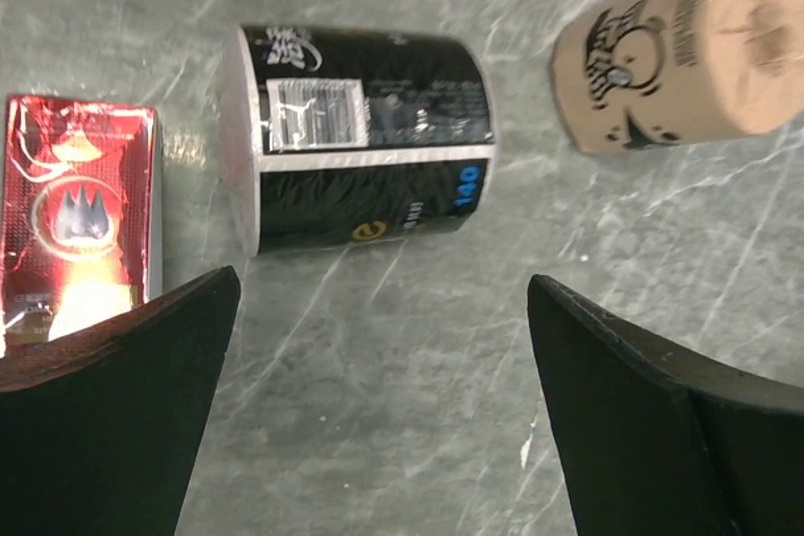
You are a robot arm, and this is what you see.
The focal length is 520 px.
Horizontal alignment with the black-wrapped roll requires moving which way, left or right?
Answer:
left
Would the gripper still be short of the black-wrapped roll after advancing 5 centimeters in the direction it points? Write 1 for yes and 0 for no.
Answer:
1
